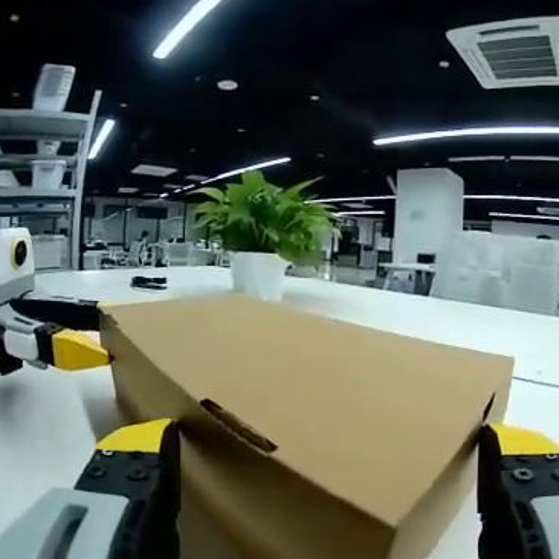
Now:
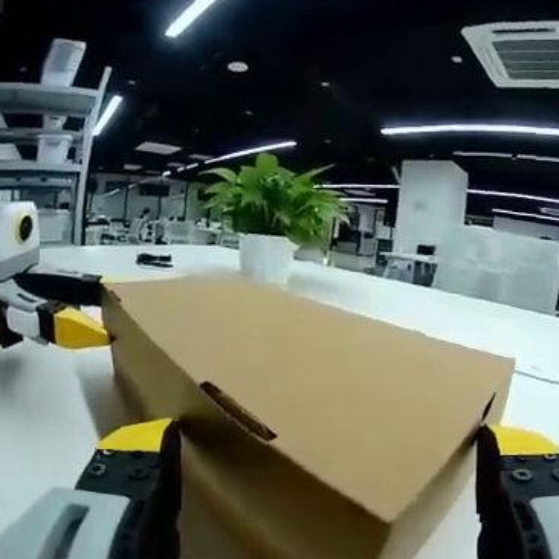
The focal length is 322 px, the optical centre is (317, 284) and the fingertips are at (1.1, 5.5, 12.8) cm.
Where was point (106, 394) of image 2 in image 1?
[109, 417]
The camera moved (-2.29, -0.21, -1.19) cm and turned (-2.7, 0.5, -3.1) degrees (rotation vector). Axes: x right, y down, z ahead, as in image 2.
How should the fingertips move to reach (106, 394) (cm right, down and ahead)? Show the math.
Match in image 1: (109, 417)
Lens distortion: too large to triangulate
Depth by eye ≈ 22.7 cm
Right of the camera ≈ -18.7 cm
Down from the camera ≈ 9.8 cm
Offset = (right, down, depth) - fingertips = (-18.7, 9.8, 22.7) - (1.1, 5.5, 12.8) = (-19.8, 4.3, 9.9) cm
Would the fingertips close on that exact spot? no
